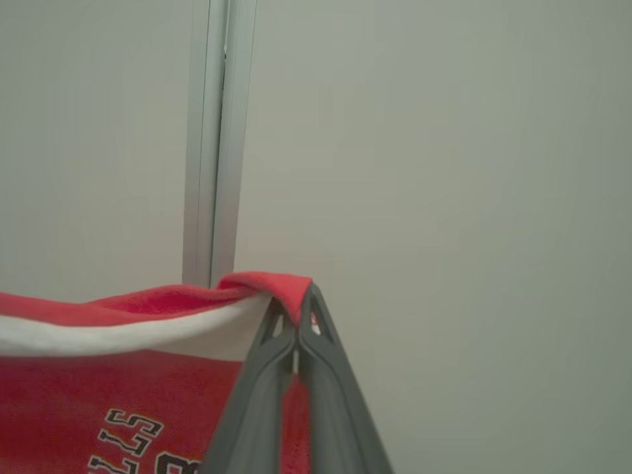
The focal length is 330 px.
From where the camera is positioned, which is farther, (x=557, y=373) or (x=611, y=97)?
(x=557, y=373)

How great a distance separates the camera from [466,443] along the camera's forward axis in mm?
439

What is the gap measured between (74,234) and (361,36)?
42.9 centimetres

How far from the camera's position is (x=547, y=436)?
0.430 meters

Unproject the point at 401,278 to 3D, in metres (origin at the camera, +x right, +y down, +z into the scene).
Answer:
(0.105, 0.052, 0.405)

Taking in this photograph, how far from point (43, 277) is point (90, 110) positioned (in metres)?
0.241

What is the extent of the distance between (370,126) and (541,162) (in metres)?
0.190

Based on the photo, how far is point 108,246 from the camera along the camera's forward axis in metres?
0.415

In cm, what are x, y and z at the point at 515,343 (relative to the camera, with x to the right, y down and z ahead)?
(24.9, 13.3, 41.0)

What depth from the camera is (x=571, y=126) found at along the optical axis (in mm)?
368

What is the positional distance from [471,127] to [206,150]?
301 millimetres

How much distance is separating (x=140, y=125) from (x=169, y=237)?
139mm

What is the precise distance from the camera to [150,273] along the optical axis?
41.9cm

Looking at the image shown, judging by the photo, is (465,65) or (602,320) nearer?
(465,65)

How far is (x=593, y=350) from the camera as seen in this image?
0.406 m

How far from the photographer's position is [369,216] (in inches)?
15.55

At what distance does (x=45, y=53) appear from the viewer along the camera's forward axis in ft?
1.247

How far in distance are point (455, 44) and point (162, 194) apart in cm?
37.1

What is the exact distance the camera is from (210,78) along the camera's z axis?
381mm

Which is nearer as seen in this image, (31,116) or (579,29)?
(579,29)

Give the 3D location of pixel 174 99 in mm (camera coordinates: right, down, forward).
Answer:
(-167, -162, 384)
